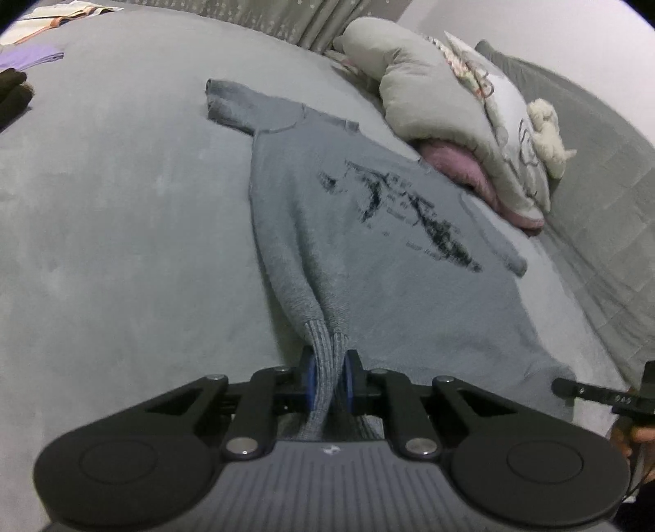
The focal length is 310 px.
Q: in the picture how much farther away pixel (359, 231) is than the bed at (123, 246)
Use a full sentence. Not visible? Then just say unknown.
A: From the viewpoint, pixel (359, 231) is farther than the bed at (123, 246) by approximately 5.2 inches.
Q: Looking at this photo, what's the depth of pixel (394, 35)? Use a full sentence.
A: From the lens, pixel (394, 35) is about 28.5 inches away.
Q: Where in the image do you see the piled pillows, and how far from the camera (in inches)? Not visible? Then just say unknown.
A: (450, 111), 23.8 inches
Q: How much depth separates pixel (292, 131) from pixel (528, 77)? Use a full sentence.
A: Measured from the camera, pixel (528, 77) sits behind pixel (292, 131) by 23.0 inches.
